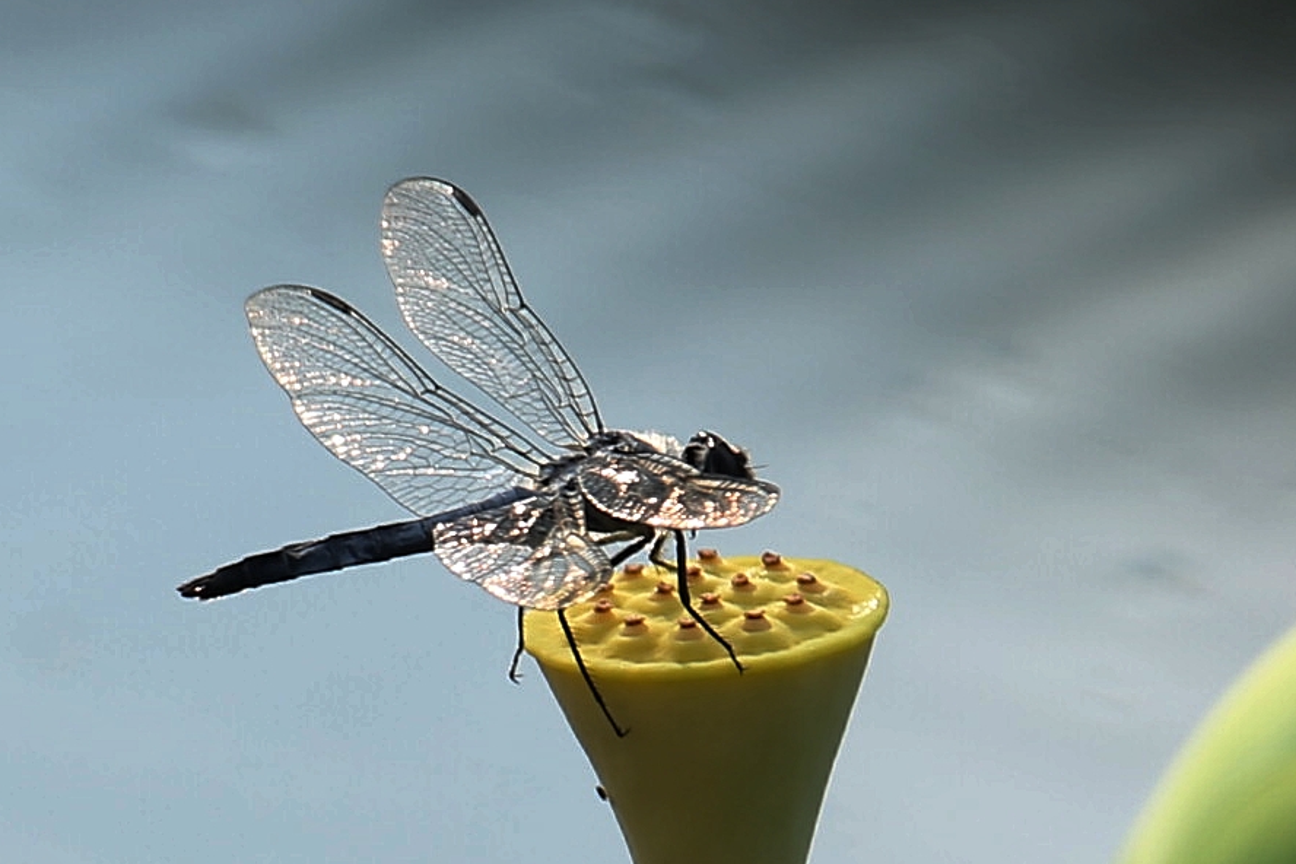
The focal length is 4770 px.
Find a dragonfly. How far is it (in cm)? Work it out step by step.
Pixel: (473, 454)
Opposite edges: (253, 297), (736, 658)
Apparent size = √((736 - 253)² + (658 - 297)²) = 603 px
Actual size ≈ 4.8 cm
Depth = focal length × actual size / apparent size = 4770 × 4.8 / 603 = 38.0 cm
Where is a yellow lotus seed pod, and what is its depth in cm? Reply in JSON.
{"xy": [715, 740], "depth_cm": 29.3}
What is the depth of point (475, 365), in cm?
39.7
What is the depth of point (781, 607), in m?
0.30
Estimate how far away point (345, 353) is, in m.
0.38
